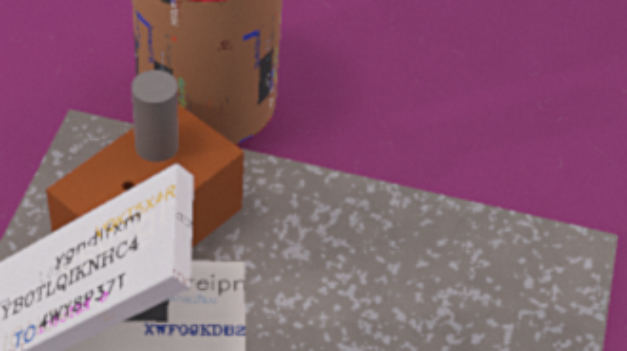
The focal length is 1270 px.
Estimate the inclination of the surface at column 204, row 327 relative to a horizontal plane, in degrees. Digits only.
0
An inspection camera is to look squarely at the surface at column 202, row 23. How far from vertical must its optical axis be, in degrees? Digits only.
90
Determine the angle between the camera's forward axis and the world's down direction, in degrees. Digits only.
41
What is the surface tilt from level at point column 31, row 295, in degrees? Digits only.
40
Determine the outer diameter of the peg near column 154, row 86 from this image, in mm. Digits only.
21
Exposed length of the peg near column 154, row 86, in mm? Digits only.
40
